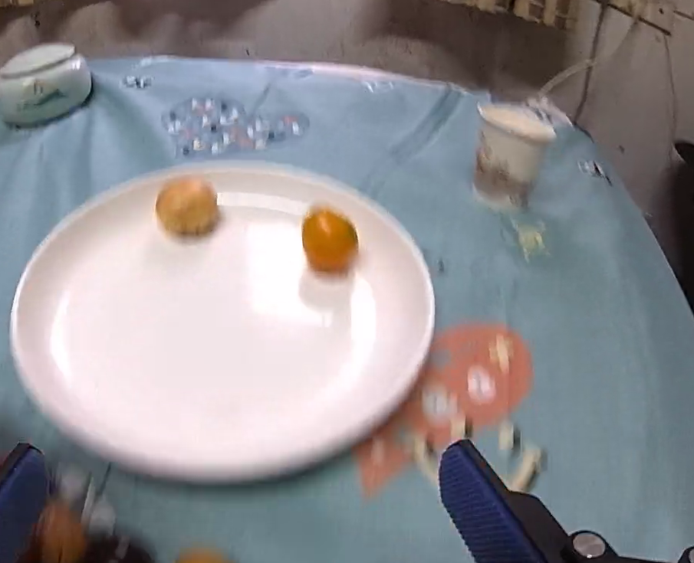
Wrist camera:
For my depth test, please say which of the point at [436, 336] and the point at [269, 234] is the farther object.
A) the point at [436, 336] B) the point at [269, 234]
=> B) the point at [269, 234]
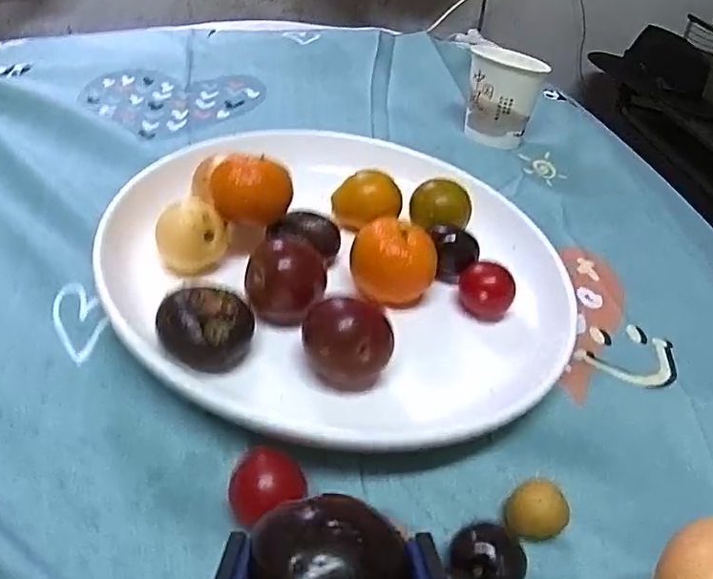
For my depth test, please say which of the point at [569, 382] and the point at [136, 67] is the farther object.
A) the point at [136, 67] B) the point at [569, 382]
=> A) the point at [136, 67]
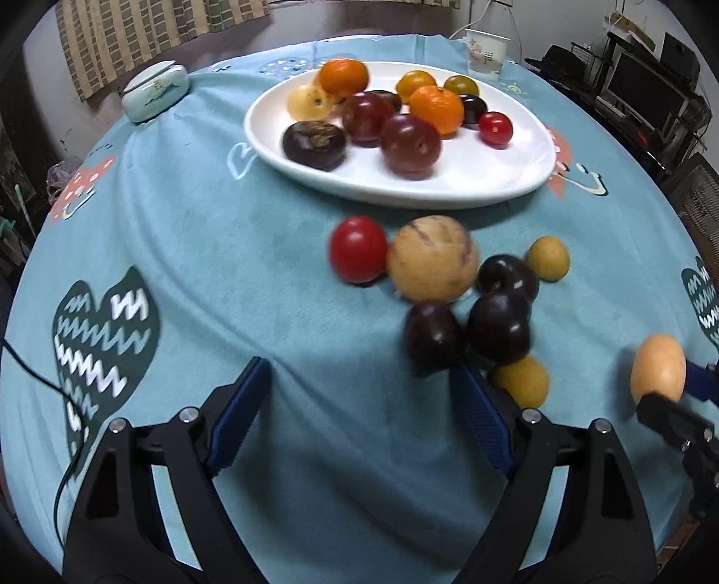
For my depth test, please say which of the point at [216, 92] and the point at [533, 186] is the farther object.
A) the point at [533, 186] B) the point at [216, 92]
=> B) the point at [216, 92]
